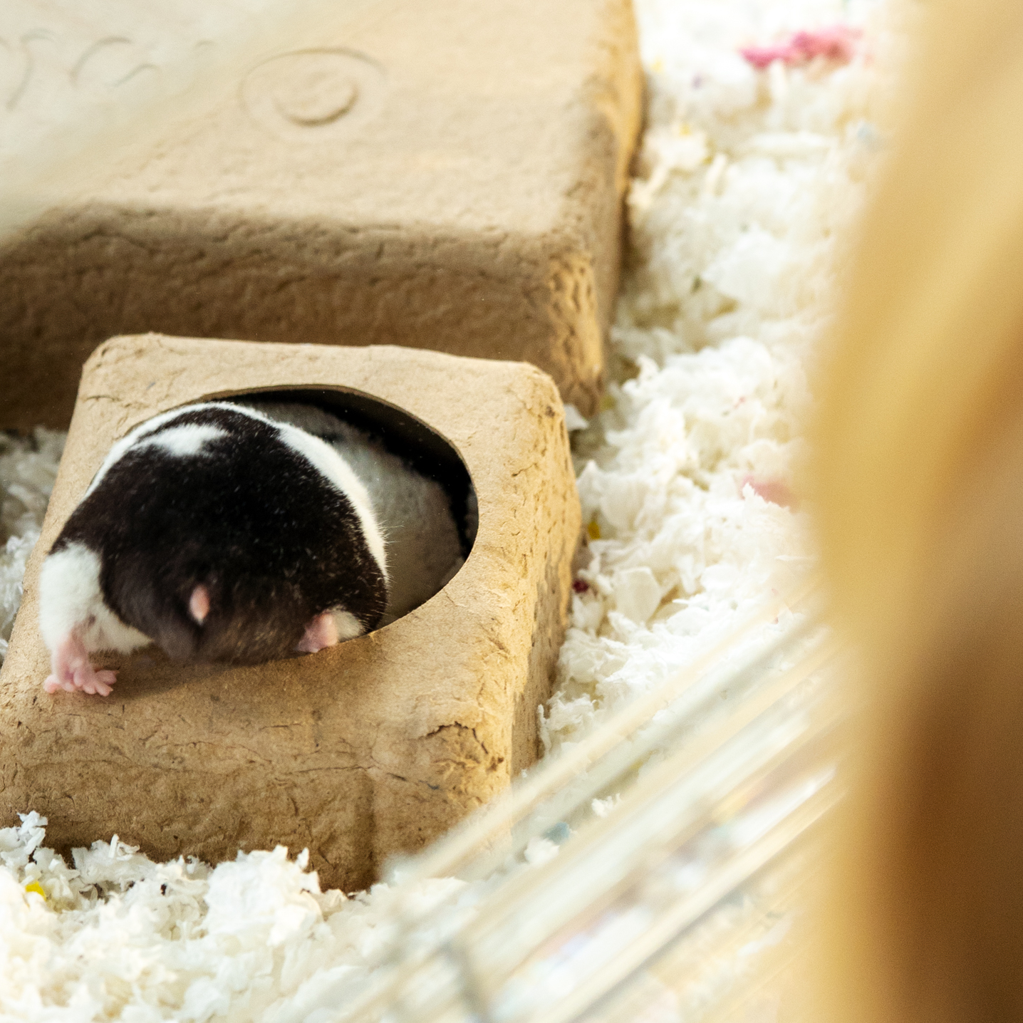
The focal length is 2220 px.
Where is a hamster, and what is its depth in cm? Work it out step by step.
Location: (239, 543)
Opposite edges: (38, 587), (446, 499)
Span in the image = √((446 - 38)² + (587 - 499)²) = 417 px
True span ≈ 7.7 cm
Depth = focal length × true span / span in the image = 2220 × 7.7 / 417 = 41.0 cm
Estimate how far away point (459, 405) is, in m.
0.46
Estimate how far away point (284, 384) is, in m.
0.47
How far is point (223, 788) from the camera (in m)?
0.42
